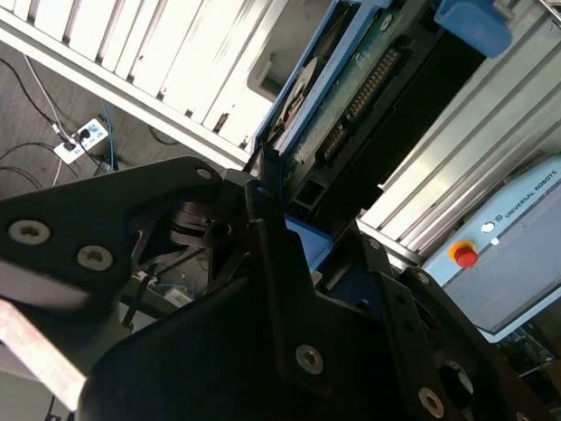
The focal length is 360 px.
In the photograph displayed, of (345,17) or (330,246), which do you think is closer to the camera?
(330,246)

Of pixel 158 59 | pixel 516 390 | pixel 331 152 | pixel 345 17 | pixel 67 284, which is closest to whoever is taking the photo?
pixel 67 284

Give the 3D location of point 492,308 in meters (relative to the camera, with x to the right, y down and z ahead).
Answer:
(0.348, 0.160, 0.587)

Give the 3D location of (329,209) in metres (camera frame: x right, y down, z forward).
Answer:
(0.018, -0.001, 0.129)

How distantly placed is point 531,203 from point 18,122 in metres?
1.614

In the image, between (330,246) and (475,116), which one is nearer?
(330,246)

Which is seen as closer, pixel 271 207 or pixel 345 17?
pixel 271 207

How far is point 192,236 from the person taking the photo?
0.347 ft

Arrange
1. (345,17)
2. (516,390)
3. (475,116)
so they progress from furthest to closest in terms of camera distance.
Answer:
(475,116) → (345,17) → (516,390)

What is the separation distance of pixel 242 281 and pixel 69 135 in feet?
4.955

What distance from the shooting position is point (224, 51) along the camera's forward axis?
0.416 meters

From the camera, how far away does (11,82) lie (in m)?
1.255

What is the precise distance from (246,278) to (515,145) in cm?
51.4

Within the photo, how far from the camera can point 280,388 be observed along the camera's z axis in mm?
61

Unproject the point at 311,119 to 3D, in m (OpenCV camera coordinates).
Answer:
(0.013, -0.038, 0.148)

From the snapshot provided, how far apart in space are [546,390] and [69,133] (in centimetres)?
269.6

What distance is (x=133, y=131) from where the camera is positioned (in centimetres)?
134.1

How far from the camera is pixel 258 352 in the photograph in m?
0.069

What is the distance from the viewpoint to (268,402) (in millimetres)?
61

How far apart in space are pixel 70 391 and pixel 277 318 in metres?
0.037

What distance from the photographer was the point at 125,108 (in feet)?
1.483

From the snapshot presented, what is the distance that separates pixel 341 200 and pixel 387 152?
2.3 centimetres

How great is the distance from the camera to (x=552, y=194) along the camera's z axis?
0.475 m
